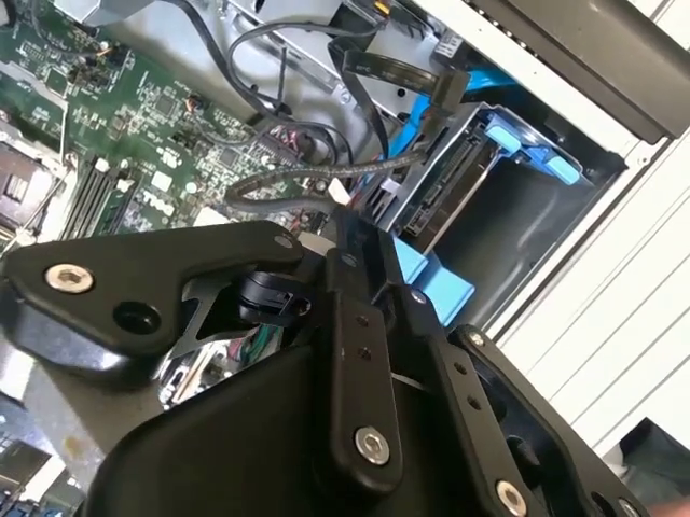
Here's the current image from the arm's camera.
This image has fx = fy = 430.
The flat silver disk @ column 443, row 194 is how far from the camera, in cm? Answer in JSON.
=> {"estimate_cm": 20.6}
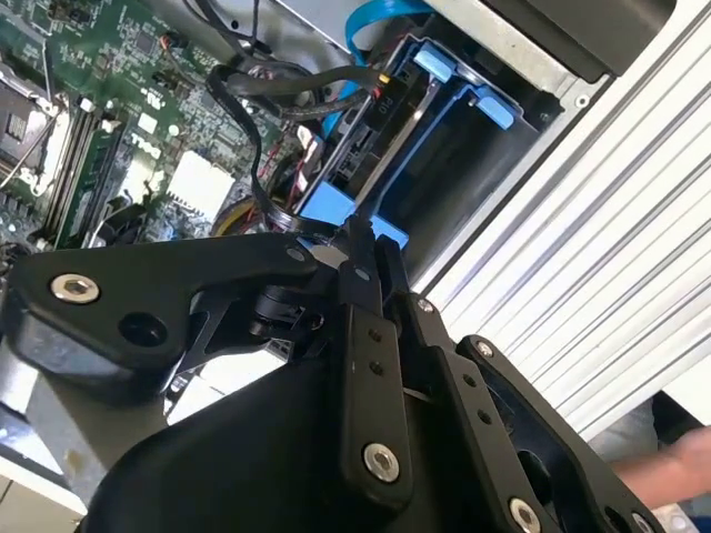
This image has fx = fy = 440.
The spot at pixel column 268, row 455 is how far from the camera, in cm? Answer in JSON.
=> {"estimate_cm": 6.6}
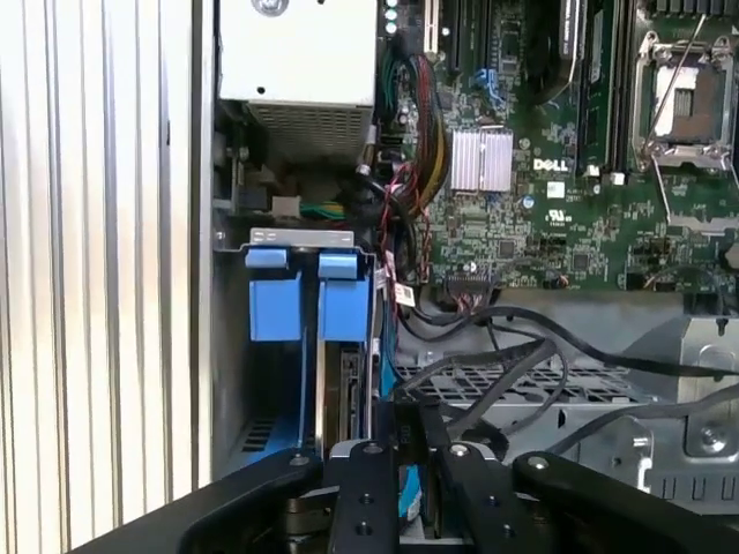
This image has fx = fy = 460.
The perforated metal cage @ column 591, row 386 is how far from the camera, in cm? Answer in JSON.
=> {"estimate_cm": 30.2}
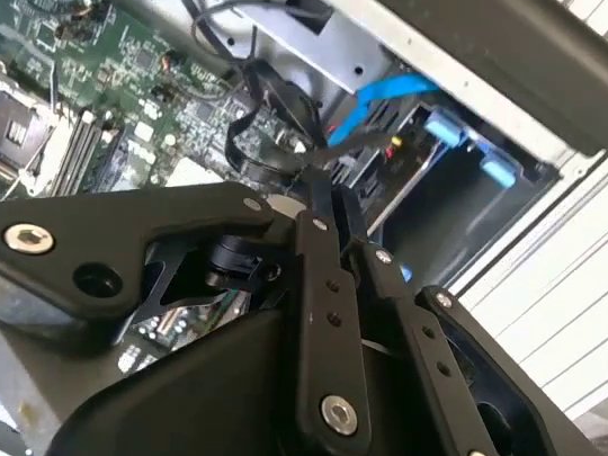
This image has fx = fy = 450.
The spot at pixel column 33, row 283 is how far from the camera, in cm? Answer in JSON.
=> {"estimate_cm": 6.5}
